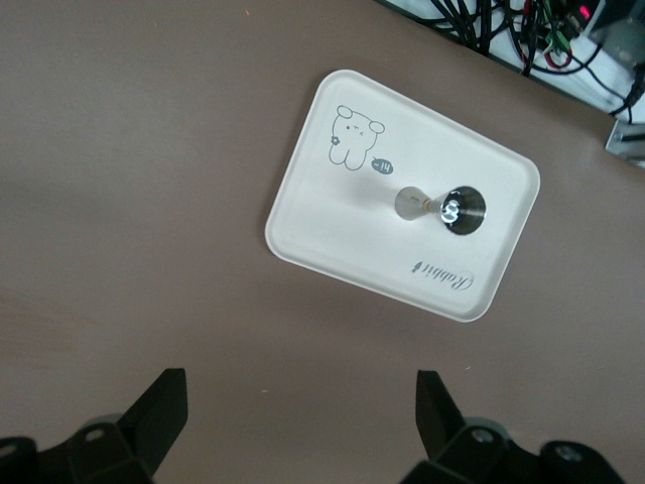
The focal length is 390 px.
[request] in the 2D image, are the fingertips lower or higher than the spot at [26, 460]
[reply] higher
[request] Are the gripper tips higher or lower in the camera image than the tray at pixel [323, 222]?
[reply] lower
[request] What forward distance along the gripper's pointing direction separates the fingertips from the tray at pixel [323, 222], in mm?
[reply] 294
